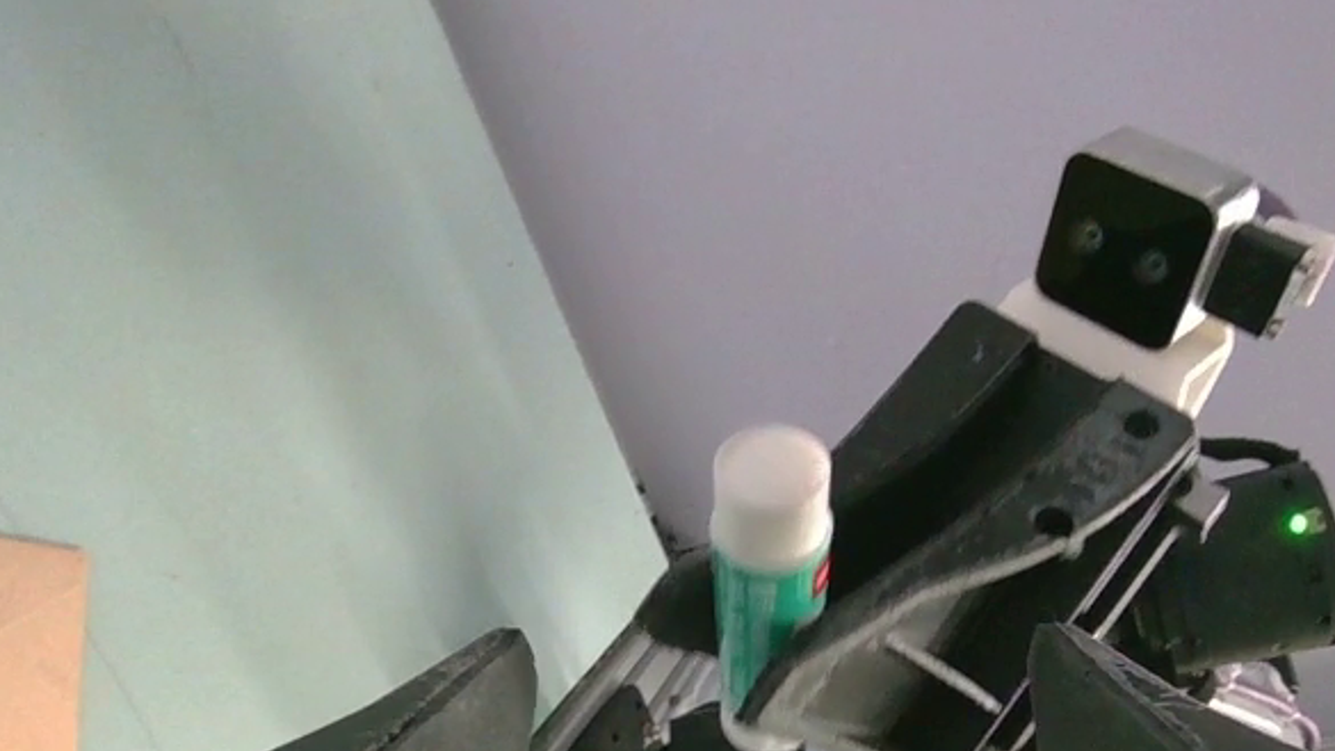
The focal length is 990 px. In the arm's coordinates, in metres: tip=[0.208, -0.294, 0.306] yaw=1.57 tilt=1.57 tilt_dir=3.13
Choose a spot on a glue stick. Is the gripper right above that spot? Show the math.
Glue stick: at (772, 562)
Spot straight below the gripper: left of the image
Offset right in the image ≈ -0.008 m (as if seen from straight overhead; perspective puts the point's pixel right of the landing spot)
Offset up in the image ≈ 0.011 m
Image right, in the arm's axes = (cos(yaw), sin(yaw)) = (cos(1.57), sin(1.57)) = (0.001, 1.000)
Image up, in the arm's axes = (-sin(yaw), cos(yaw)) = (-1.000, 0.001)
Move = offset right × image right + offset up × image up = -0.008 × (0.001, 1.000) + 0.011 × (-1.000, 0.001) = (-0.011, -0.008) m
Target = tip + move = (0.208, -0.294) + (-0.011, -0.008) = (0.197, -0.302) m
Distance to move = √((-0.011)² + (-0.008)²) = 0.014 m
Lined up (within 0.02 m)? 0.014 < 0.02, so yes
